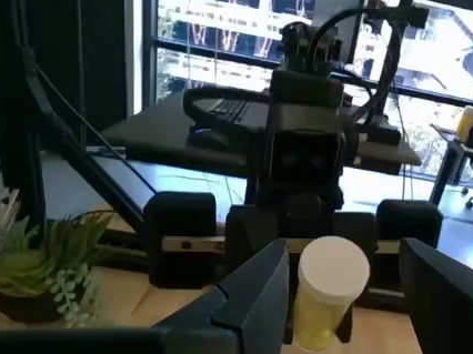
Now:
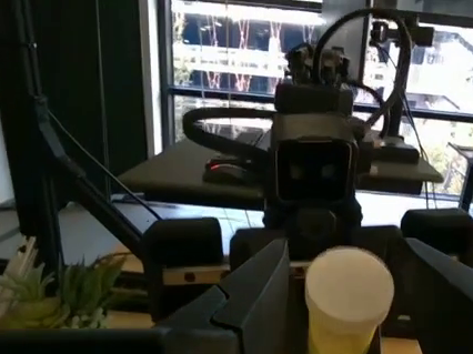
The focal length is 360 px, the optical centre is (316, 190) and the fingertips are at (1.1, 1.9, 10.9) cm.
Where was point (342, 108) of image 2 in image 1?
[333, 100]
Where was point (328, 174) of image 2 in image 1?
[317, 163]
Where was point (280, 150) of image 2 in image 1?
[275, 139]
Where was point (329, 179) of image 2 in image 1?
[318, 167]
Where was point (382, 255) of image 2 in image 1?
[359, 240]
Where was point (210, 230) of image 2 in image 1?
[207, 205]
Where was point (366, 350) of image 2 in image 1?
[342, 317]
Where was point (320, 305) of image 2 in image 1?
[310, 282]
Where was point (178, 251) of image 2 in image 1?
[177, 222]
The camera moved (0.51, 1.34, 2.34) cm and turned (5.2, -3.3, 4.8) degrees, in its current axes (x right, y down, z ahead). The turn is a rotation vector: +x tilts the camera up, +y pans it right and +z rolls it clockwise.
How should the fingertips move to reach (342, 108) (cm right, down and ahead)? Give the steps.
In image 1: (333, 100)
Lens distortion: small
With the camera's turn undone = (333, 100) rotated by (-5.2, 3.3, -4.8) degrees = (347, 132)
Disparity in y = 132 − 108 = 24 px
Pixels from centre = 132 − 190 = -58 px
Depth = (focal length × move down − pixels from centre × move ahead) ÷ disparity = (360 × 1.34 − (-58) × 2.34) ÷ 24 = (482.4 − (-135.72)) ÷ 24 = 618.12 ÷ 24 = 25.8 cm
Right of the camera = (x − centre x) × depth ÷ focal length = (342 − 316) × 25.8 ÷ 360 = 1.9 cm
Down from the camera = (y − centre y) × depth ÷ focal length = (108 − 190) × 25.8 ÷ 360 = -5.9 cm
From the fingertips = (right, down, depth) − fingertips = (1.9, -5.9, 25.8) − (1.1, 1.9, 10.9) = (0.8, -7.8, 14.9) cm
Between the fingers? no
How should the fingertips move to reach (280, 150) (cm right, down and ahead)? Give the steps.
In image 1: (275, 139)
Lens distortion: small
With the camera's turn undone = (275, 139) rotated by (-5.2, 3.3, -4.8) degrees = (293, 175)
Disparity in y = 175 − 150 = 25 px
Pixels from centre = 175 − 190 = -15 px
Depth = (focal length × move down − pixels from centre × move ahead) ÷ disparity = (360 × 1.34 − (-15) × 2.34) ÷ 25 = (482.4 − (-35.1)) ÷ 25 = 517.5 ÷ 25 = 20.7 cm
Right of the camera = (x − centre x) × depth ÷ focal length = (280 − 316) × 20.7 ÷ 360 = -2.1 cm
Down from the camera = (y − centre y) × depth ÷ focal length = (150 − 190) × 20.7 ÷ 360 = -2.3 cm
From the fingertips = (right, down, depth) − fingertips = (-2.1, -2.3, 20.7) − (1.1, 1.9, 10.9) = (-3.2, -4.2, 9.8) cm
Between the fingers? no
